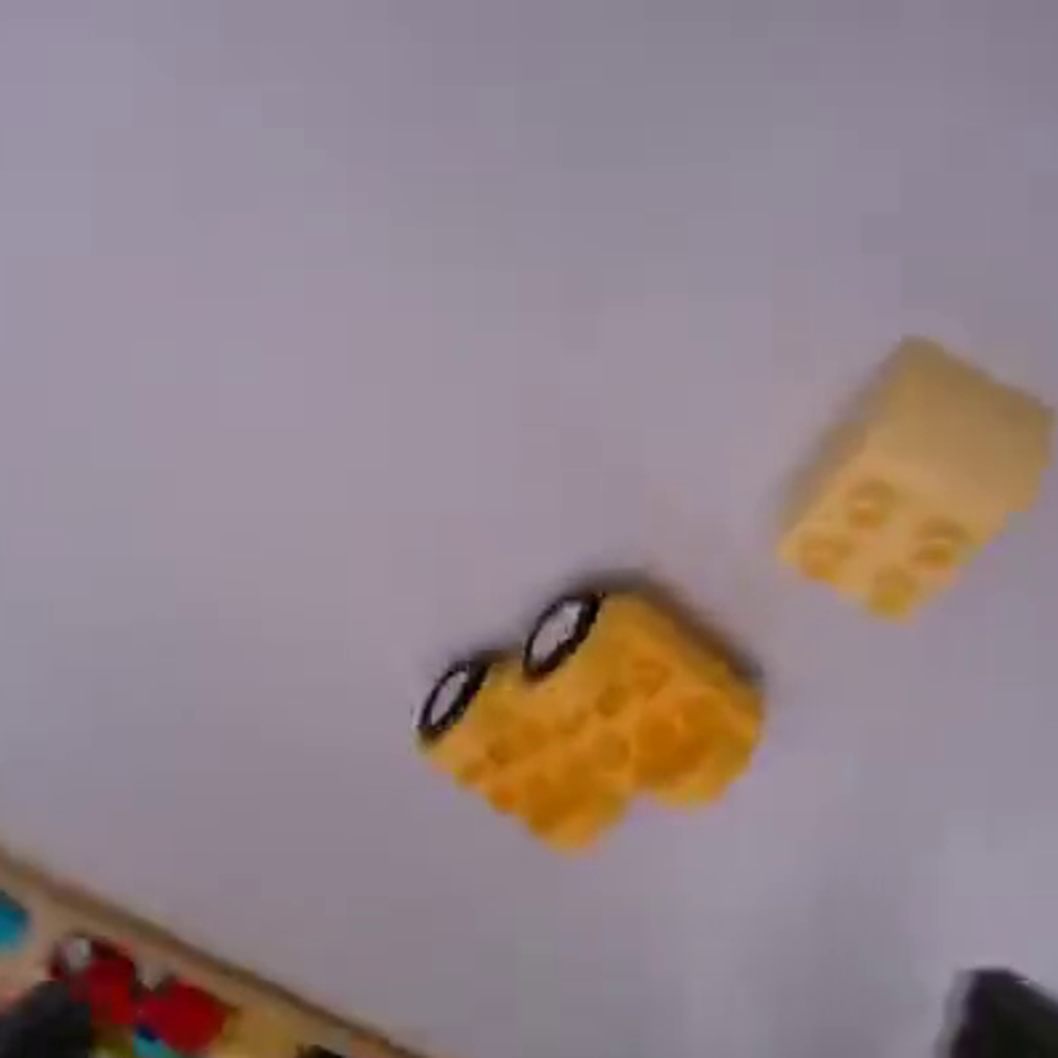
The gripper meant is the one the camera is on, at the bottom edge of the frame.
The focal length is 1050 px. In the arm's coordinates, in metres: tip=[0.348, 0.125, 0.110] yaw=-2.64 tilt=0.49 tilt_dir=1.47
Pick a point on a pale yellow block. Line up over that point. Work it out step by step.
Pale yellow block: at (939, 451)
Going straight down, the gripper lands at: (759, 252)
Error right in the image ≈ 0.039 m
Error up in the image ≈ -0.025 m
Image right, in the arm's axes = (cos(yaw), sin(yaw)) = (cos(-2.64), sin(-2.64)) = (-0.877, -0.481)
Image up, in the arm's axes = (-sin(yaw), cos(yaw)) = (0.481, -0.877)
Move = error right × image right + error up × image up = 0.039 × (-0.877, -0.481) + (-0.025) × (0.481, -0.877) = (-0.046, 0.003) m
Goal = tip + move = (0.348, 0.125) + (-0.046, 0.003) = (0.302, 0.128) m
Length of the move = √((-0.046)² + 0.003²) = 0.046 m
Lined up before the move (within 0.02 m)? 0.046 ≥ 0.02, so no
